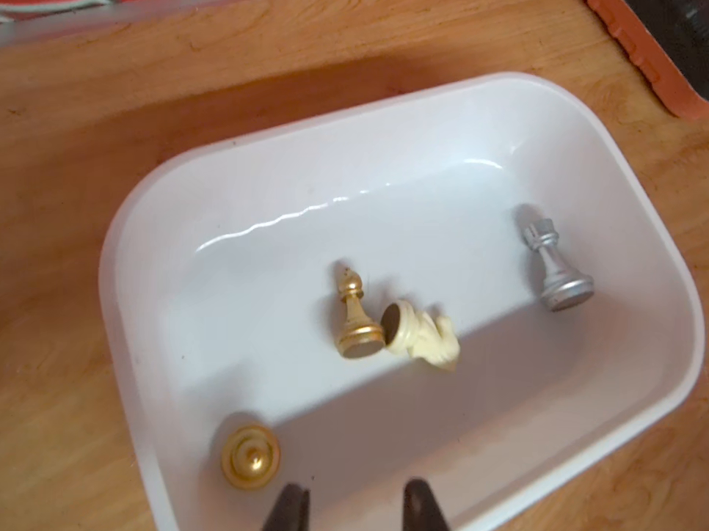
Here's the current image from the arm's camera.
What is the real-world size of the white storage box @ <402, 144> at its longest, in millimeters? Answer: 247 millimeters
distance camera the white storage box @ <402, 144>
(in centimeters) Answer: 26.1 centimeters
